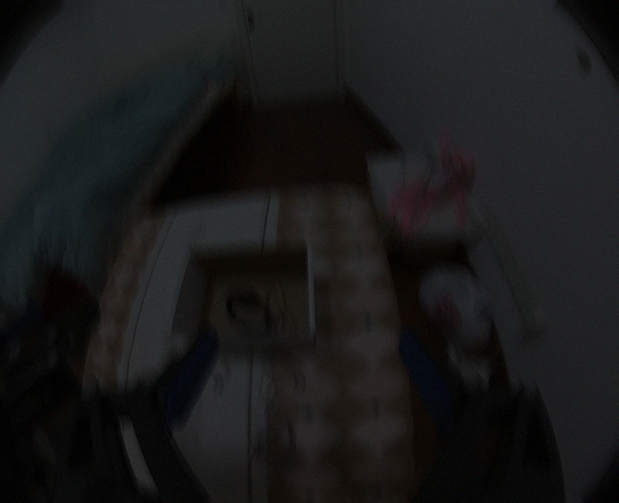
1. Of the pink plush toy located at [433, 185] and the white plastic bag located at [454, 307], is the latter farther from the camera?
No
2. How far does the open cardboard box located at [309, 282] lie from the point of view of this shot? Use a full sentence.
The camera is separated from the open cardboard box located at [309, 282] by 10.9 inches.
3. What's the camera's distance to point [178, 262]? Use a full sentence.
In camera coordinates, point [178, 262] has a depth of 15.6 inches.
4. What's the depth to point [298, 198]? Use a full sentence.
In this image, the depth of point [298, 198] is roughly 18.2 inches.
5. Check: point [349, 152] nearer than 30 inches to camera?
No
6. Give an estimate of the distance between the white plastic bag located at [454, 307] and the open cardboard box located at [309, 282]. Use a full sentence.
The open cardboard box located at [309, 282] lies at a distance from the white plastic bag located at [454, 307] of about 20.1 inches.
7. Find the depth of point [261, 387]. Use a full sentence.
The depth of point [261, 387] is 10.9 inches.
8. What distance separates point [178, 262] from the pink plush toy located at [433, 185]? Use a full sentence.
As the crow flies, point [178, 262] to the pink plush toy located at [433, 185] is 31.8 inches.
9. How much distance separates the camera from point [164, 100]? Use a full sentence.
In this image, the depth of point [164, 100] is roughly 30.3 inches.
